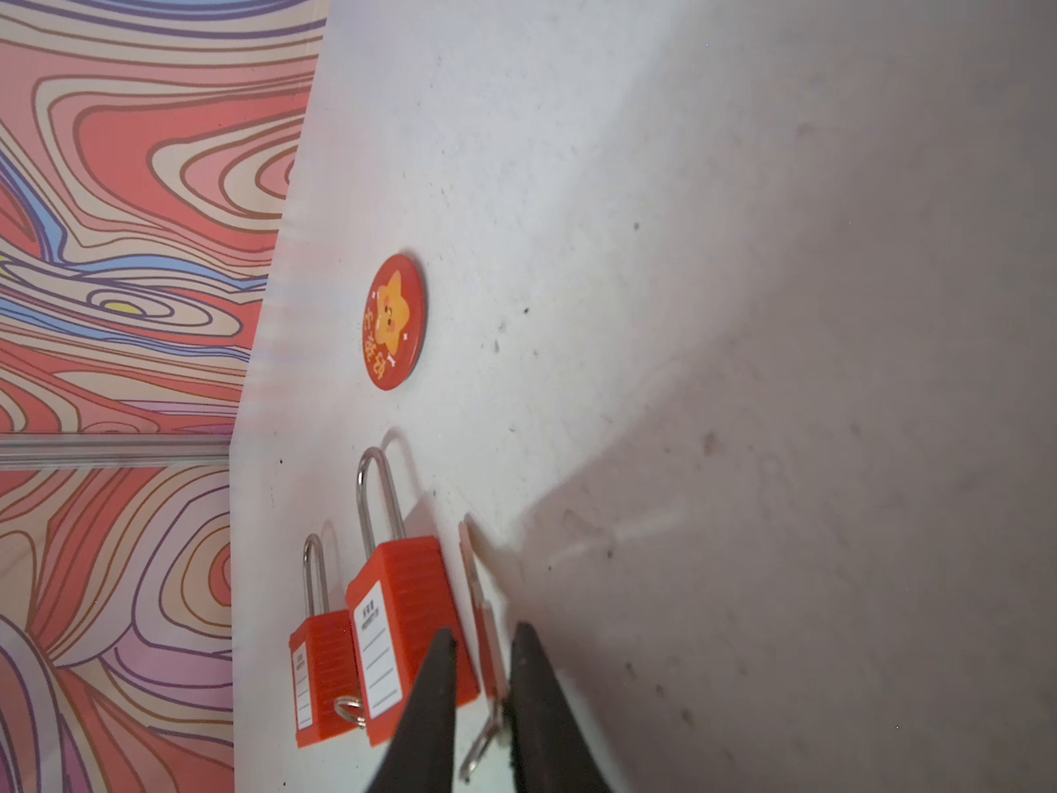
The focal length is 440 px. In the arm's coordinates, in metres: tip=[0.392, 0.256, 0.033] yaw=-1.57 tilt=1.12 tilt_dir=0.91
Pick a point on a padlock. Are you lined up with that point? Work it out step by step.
Padlock: at (398, 593)
Where the gripper would land if it went straight down: (540, 628)
Offset right in the image ≈ -0.040 m
Offset up in the image ≈ 0.001 m
Image right, in the arm's axes = (cos(yaw), sin(yaw)) = (cos(-1.57), sin(-1.57)) = (0.001, -1.000)
Image up, in the arm's axes = (-sin(yaw), cos(yaw)) = (1.000, 0.001)
Move = offset right × image right + offset up × image up = -0.040 × (0.001, -1.000) + 0.001 × (1.000, 0.001) = (0.001, 0.040) m
Goal = tip + move = (0.392, 0.256) + (0.001, 0.040) = (0.393, 0.296) m
Length of the move = √(0.001² + 0.040²) = 0.040 m
Lined up (within 0.02 m)? 0.040 ≥ 0.02, so no
